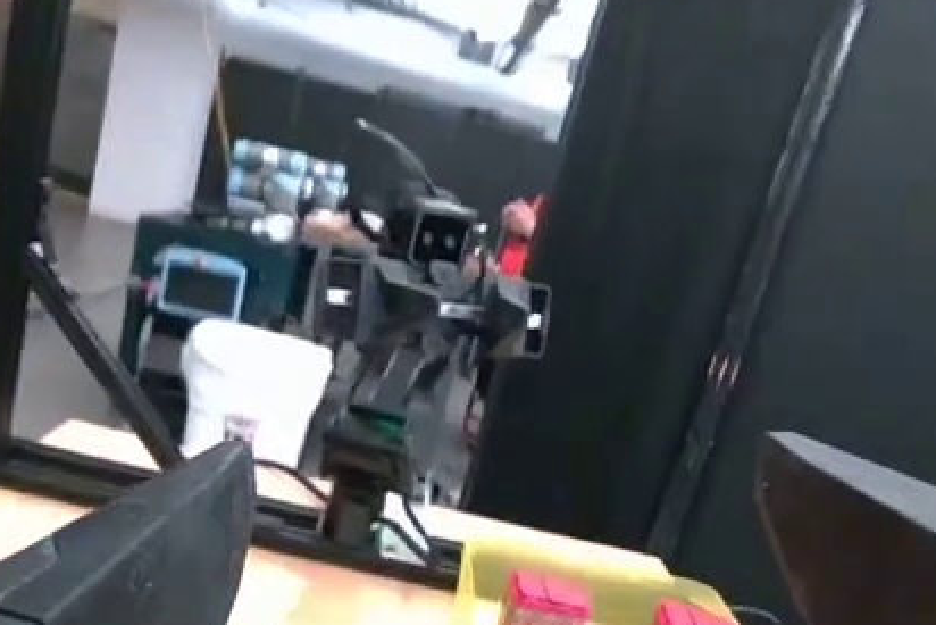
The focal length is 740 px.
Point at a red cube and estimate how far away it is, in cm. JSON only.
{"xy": [548, 603], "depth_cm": 58.5}
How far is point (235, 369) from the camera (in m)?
2.18
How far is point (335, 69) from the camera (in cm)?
447.1
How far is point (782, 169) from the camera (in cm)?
124.8
